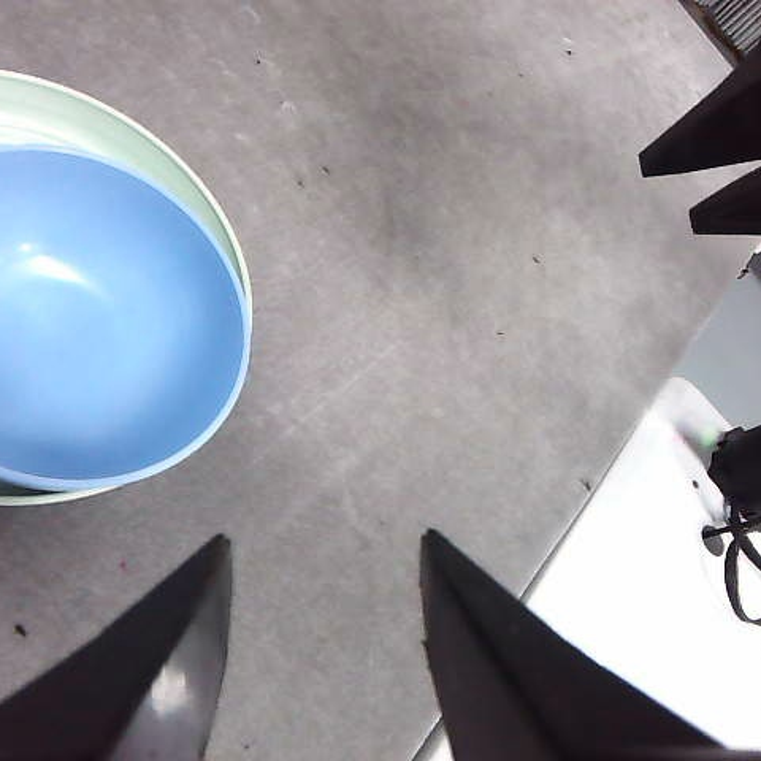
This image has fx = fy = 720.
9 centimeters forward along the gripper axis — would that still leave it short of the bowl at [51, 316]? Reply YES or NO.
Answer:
YES
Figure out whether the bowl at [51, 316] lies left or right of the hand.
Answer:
left
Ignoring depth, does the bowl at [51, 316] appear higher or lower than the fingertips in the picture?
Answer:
higher
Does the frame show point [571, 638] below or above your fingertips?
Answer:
below
